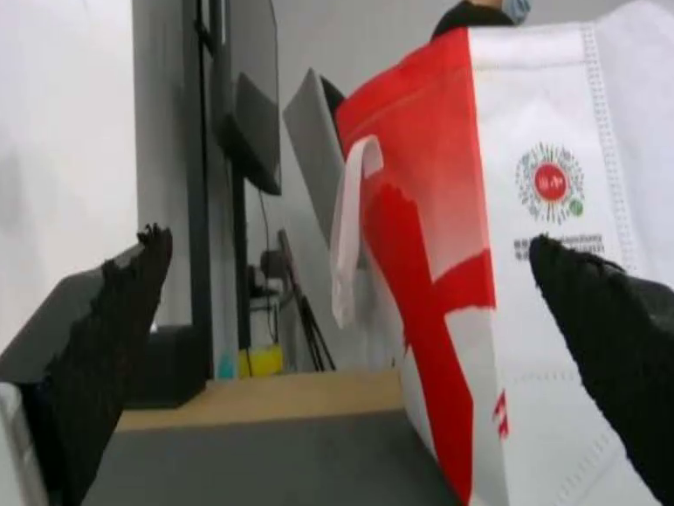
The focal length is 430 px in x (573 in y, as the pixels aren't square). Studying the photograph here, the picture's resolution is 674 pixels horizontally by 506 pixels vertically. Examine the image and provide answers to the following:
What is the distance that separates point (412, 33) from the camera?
298.7 cm

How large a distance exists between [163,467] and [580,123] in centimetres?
47.6

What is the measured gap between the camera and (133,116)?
0.860m

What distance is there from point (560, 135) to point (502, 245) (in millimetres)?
73

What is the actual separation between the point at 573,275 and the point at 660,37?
283 mm

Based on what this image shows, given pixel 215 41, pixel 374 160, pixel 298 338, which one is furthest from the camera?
pixel 298 338

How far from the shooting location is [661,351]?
0.270 ft

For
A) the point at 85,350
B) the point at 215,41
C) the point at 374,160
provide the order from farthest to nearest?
the point at 215,41, the point at 374,160, the point at 85,350

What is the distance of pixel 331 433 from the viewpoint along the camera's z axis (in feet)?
1.742

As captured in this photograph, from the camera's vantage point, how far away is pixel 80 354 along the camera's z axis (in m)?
0.078

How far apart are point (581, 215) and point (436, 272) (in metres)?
0.097

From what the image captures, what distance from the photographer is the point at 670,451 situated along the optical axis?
8.4 centimetres

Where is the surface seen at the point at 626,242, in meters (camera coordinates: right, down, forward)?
(0.187, -0.005, 0.284)

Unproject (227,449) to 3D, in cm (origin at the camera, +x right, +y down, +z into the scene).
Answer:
(-13.2, 17.7, 50.5)

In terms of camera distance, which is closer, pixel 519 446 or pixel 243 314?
pixel 519 446

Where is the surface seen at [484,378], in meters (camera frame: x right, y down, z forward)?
(0.097, 0.062, 0.286)

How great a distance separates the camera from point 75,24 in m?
0.865

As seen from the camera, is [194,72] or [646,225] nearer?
[646,225]

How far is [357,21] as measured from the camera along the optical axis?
118.08 inches

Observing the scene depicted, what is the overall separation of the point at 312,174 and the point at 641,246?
1.712m

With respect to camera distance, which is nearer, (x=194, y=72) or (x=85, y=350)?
(x=85, y=350)

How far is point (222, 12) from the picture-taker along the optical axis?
0.826 meters

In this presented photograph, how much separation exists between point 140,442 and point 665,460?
58.6 cm
